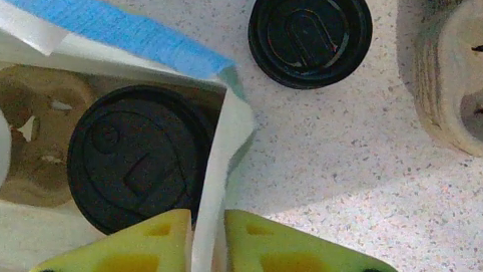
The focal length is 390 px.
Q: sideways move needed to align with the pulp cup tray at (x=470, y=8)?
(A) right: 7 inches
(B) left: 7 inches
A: (A) right: 7 inches
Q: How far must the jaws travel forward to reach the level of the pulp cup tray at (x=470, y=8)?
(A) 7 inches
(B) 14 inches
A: (A) 7 inches
